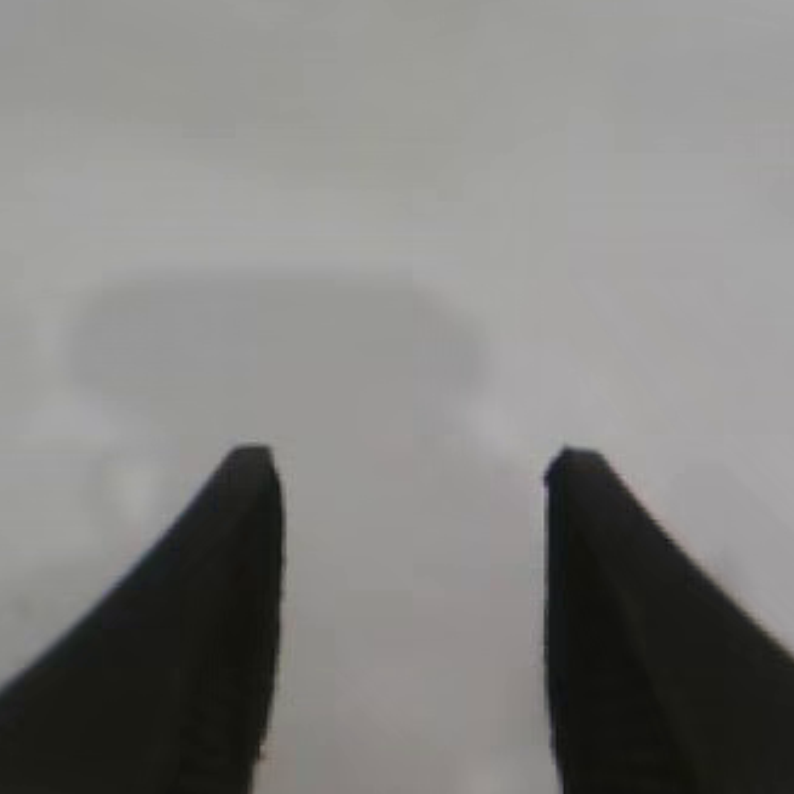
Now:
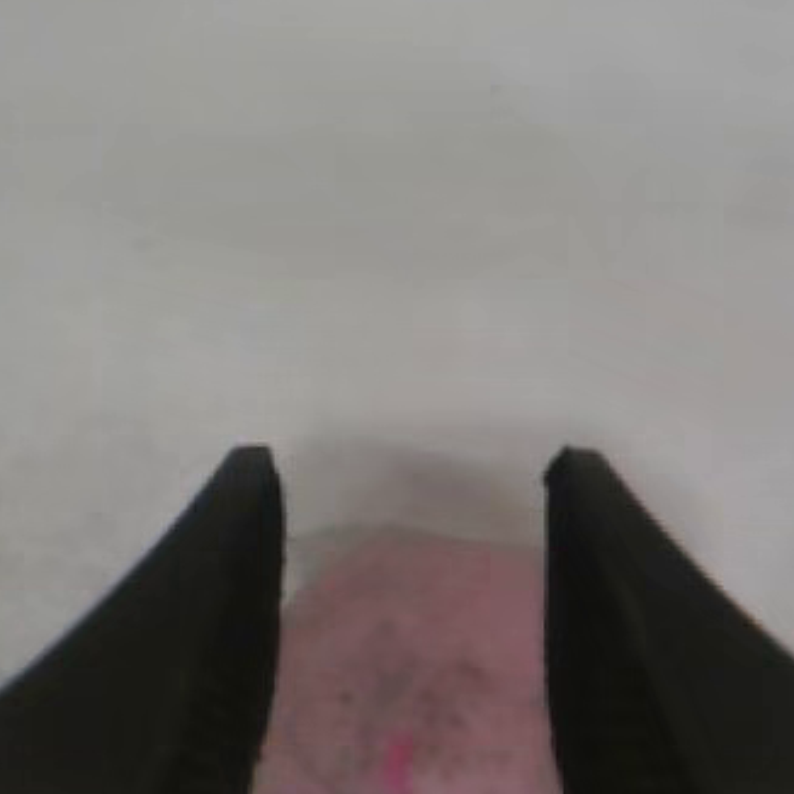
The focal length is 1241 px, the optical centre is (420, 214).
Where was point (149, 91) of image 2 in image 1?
[6, 420]
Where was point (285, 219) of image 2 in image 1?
hidden
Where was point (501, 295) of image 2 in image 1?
[388, 667]
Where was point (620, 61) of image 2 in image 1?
[516, 403]
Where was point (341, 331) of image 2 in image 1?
hidden
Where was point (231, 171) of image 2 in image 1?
[99, 519]
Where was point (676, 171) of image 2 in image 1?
hidden
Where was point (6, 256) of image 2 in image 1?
out of view
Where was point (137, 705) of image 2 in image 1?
on the gripper
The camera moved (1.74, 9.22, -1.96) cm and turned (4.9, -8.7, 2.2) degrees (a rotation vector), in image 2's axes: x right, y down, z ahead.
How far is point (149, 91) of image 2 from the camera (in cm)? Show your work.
Match in image 1: (6, 420)
Lens distortion: small
Corrected for the turn = (6, 420) rotated by (-4.9, 8.7, -2.2) degrees = (211, 533)
Shift in y = 533 - 91 = 442 px
Pixels from centre = 533 - 214 = 319 px
Depth = (focal length * move down - pixels from centre * move ahead) / shift = (1241 * 9.22 - 319 * (-1.96)) / 442 = (11442.02 - (-625.24)) / 442 = 12067.26 / 442 = 27.3 cm
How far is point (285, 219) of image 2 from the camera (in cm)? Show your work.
Match in image 1: hidden, so can't triangulate
Depth by eye ≈ 26.2 cm
